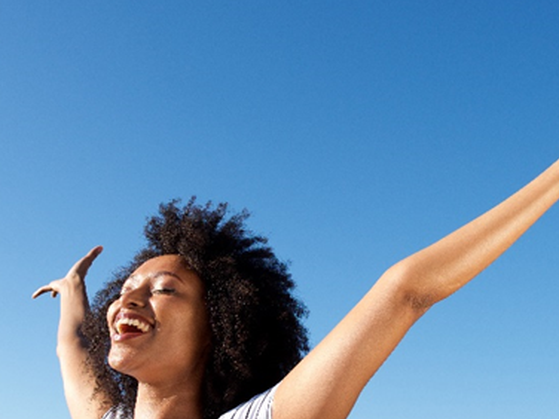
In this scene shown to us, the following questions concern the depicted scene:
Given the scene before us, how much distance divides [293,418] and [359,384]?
0.55 feet

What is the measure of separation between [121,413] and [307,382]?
46.9 inches

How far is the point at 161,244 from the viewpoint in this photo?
8.52ft

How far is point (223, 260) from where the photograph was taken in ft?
7.80

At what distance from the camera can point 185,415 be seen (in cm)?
212

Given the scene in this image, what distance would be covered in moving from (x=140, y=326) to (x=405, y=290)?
0.92m

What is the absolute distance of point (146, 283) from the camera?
226 cm

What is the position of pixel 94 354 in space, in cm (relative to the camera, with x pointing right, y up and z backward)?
(-70, -55, -276)

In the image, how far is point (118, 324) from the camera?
215 centimetres

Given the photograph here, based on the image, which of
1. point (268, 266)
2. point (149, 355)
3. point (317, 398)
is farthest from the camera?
point (268, 266)

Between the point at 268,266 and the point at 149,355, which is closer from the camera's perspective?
the point at 149,355

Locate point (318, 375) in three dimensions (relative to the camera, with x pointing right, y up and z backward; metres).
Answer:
(0.08, -0.34, -1.48)

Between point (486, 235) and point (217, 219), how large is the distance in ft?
4.12

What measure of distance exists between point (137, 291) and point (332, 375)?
908mm

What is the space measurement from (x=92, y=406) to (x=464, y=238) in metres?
1.64

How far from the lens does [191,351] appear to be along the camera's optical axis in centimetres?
218

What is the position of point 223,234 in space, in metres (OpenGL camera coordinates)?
(-0.19, -0.09, -2.53)

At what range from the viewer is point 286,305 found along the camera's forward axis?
2.41m

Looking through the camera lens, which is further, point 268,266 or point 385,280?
point 268,266

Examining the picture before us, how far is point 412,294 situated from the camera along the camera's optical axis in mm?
1505

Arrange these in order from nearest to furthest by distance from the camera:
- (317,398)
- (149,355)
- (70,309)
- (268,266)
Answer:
(317,398) < (149,355) < (268,266) < (70,309)

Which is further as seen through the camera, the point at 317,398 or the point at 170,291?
the point at 170,291

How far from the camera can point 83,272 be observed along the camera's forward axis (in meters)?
3.25
